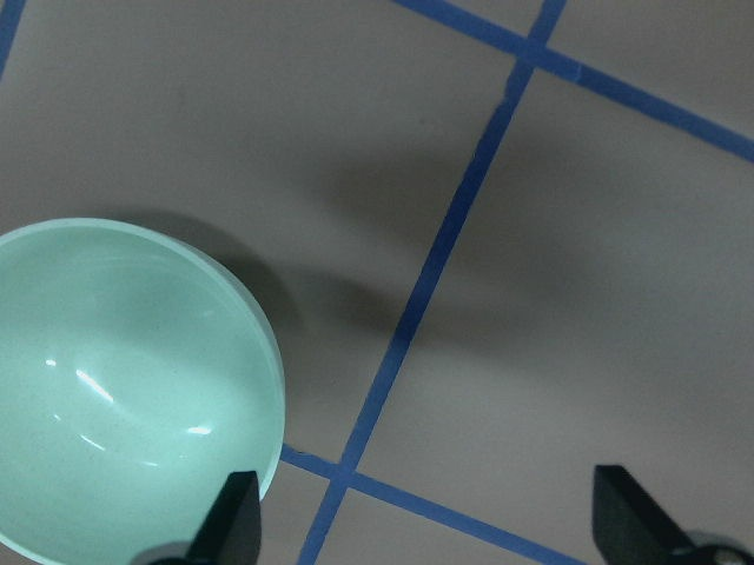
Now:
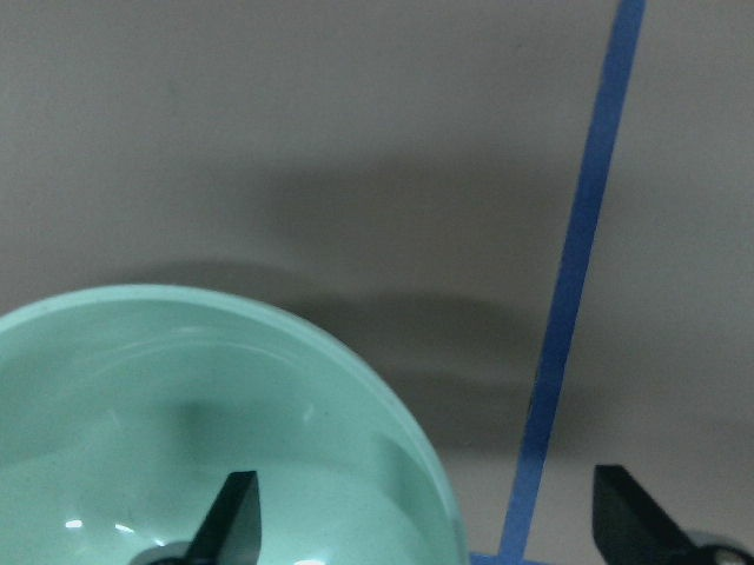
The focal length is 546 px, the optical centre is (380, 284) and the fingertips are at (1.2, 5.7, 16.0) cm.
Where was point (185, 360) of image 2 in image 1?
[142, 275]
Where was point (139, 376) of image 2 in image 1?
[114, 282]
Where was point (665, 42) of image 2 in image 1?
[525, 130]
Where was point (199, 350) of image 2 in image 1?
[153, 271]
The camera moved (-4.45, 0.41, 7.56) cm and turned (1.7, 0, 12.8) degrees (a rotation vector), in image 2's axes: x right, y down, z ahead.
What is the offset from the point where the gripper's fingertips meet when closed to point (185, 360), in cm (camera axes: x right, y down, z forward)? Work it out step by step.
Same point in image 1: (142, 275)
Lens distortion: small
Without the rotation = (142, 275) rotated by (-1.7, 0, -12.8) degrees = (147, 344)
Parallax in x = 147 - 185 = -38 px
Pixels from centre = 147 - 380 = -233 px
Depth = (focal length * move right - pixels from centre * move ahead) / parallax = (546 * (-4.45) - (-233) * 7.56) / (-38) = (-2429.7 - (-1761.48)) / (-38) = -668.22 / (-38) = 17.6 cm
Right of the camera = (x - centre x) * depth / focal length = (185 - 380) * 17.6 / 546 = -6.3 cm
Down from the camera = (y - centre y) * depth / focal length = (360 - 284) * 17.6 / 546 = 2.4 cm
Offset = (right, down, depth) - fingertips = (-6.3, 2.4, 17.6) - (1.2, 5.7, 16.0) = (-7.5, -3.3, 1.6) cm
Between the fingers? no
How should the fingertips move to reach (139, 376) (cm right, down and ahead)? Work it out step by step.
Same point in image 1: (114, 282)
Lens distortion: small
Without the rotation = (114, 282) rotated by (-1.7, 0, -12.8) degrees = (121, 357)
Parallax in y = 357 - 376 = -19 px
Pixels from centre = 357 - 284 = 73 px
Depth = (focal length * move down - pixels from centre * move ahead) / parallax = (546 * 0.41 - 73 * 7.56) / (-19) = (223.86 - 551.88) / (-19) = -328.02 / (-19) = 17.3 cm
Right of the camera = (x - centre x) * depth / focal length = (139 - 380) * 17.3 / 546 = -7.6 cm
Down from the camera = (y - centre y) * depth / focal length = (376 - 284) * 17.3 / 546 = 2.9 cm
Offset = (right, down, depth) - fingertips = (-7.6, 2.9, 17.3) - (1.2, 5.7, 16.0) = (-8.8, -2.8, 1.3) cm
Between the fingers? no
